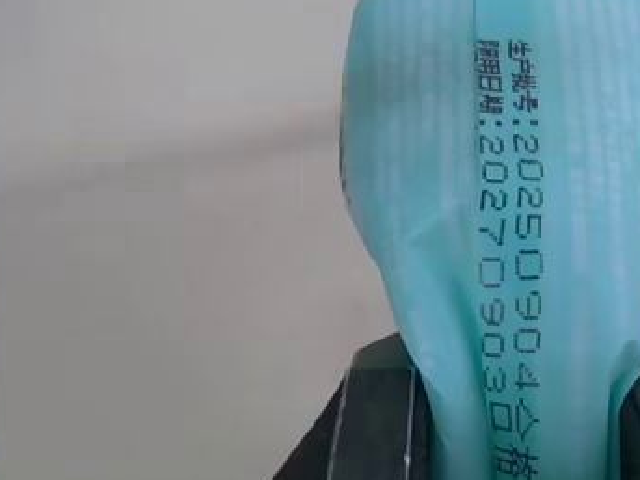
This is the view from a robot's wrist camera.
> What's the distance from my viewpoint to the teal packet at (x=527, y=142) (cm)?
7.4 cm.
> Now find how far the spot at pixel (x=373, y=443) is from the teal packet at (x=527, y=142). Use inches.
1.3 in.
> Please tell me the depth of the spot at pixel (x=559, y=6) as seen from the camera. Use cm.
8.0 cm.
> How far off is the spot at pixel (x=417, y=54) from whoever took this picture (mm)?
81 mm.
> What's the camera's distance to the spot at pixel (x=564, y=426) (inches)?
2.6 in.
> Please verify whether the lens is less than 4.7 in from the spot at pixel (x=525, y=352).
Yes.
